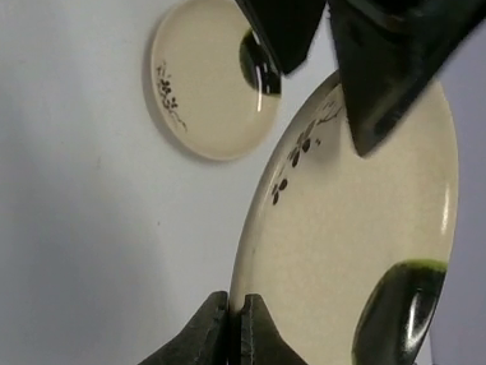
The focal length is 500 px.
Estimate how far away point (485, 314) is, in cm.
72.2
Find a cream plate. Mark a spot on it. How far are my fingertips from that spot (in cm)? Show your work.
Where the fingertips would meet: at (235, 304), depth: about 14.9 cm
Cream plate: at (216, 87), depth: about 47.9 cm
Ahead = object depth - fingertip depth = 47.9 - 14.9 = 33.0 cm
Right of the fingertips: about -3.1 cm
Down from the fingertips: about -16.5 cm
Total distance = sqrt(ahead^2 + right^2 + down^2) = sqrt(33.0^2 + (-3.1)^2 + (-16.5)^2) = 37.0 cm
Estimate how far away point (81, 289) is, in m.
0.42
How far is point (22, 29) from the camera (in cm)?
36.8
